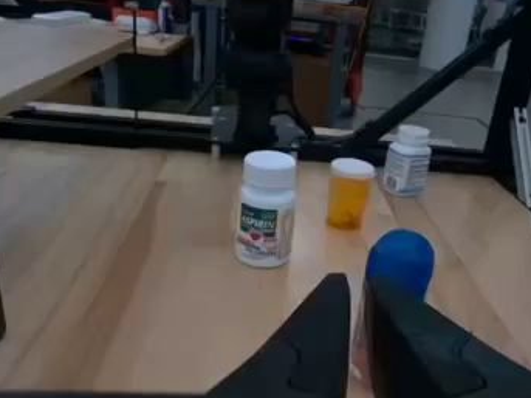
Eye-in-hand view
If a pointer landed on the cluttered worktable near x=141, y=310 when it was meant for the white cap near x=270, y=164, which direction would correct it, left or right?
Right
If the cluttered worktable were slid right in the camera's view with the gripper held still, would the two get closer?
Yes
